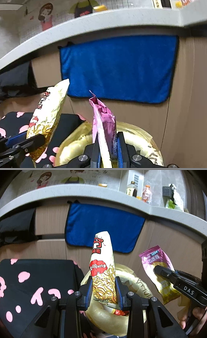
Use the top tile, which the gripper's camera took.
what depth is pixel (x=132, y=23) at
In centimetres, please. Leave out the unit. 28.4
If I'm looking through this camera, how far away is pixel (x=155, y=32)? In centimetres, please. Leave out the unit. 29.8
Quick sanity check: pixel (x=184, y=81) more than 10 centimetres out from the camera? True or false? True
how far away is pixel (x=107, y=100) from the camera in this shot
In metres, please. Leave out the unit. 0.405
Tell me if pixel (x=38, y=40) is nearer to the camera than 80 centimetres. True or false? True
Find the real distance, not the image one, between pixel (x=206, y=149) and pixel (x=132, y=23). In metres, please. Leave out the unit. 0.353
